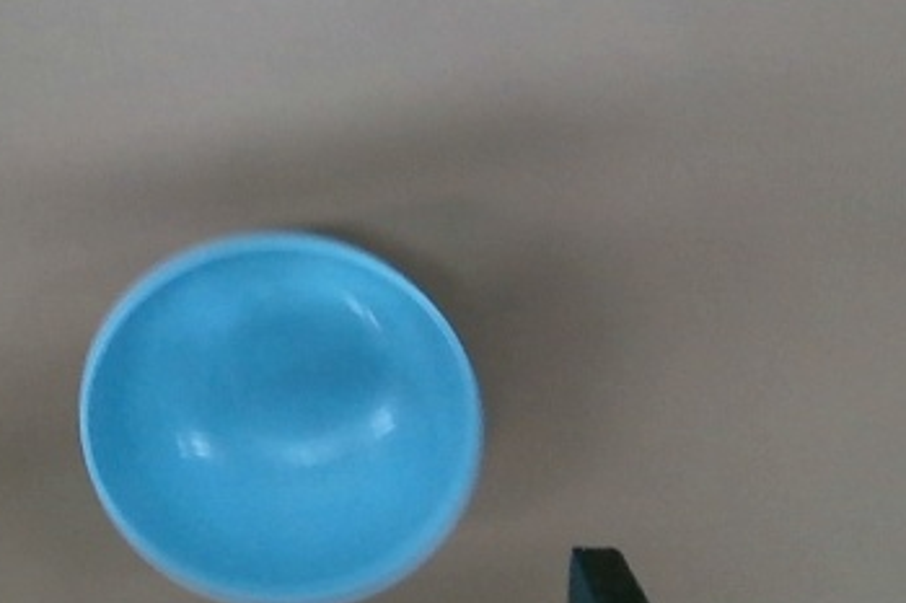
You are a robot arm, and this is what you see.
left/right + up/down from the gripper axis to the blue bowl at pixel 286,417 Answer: 1.1cm to the left, then 4.3cm down
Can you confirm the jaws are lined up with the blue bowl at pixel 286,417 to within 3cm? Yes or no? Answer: No
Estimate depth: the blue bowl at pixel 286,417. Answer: Approximately 38.1cm
